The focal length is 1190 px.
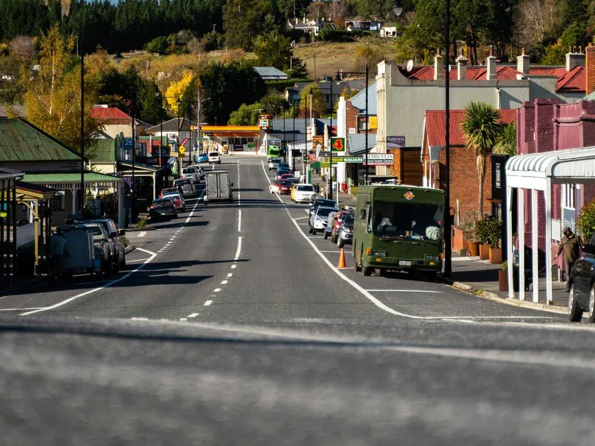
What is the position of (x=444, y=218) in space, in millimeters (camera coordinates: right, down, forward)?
(5000, -152, 41053)

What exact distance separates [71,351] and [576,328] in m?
2.35

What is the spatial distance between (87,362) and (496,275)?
41470 millimetres

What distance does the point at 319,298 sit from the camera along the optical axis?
31148mm

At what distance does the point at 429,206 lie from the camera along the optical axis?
4082 centimetres

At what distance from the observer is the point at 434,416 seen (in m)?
1.48

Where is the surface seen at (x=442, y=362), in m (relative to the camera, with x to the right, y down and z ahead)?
(0.22, 0.21, 1.82)

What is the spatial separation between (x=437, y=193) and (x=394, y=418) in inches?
1563

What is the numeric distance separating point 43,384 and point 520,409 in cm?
60

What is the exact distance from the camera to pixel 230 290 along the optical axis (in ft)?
113

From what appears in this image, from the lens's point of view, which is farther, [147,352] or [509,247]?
[509,247]

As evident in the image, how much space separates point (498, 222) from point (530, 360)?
4942 cm

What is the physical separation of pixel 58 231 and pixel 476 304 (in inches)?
726

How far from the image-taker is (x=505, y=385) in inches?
64.6

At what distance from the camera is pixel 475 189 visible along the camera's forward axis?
6423 centimetres

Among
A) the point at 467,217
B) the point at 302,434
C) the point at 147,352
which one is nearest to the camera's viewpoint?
the point at 302,434

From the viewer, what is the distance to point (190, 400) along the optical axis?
4.86 ft

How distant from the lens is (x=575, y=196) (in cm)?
4214

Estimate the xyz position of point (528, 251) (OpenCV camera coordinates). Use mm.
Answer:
(8176, 1002, 42801)

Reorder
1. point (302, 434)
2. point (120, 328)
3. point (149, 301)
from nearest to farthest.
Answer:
point (302, 434) → point (120, 328) → point (149, 301)

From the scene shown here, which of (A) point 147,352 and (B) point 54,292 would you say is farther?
(B) point 54,292

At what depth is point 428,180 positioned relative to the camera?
7183 cm

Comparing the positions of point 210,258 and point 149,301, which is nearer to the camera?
point 149,301
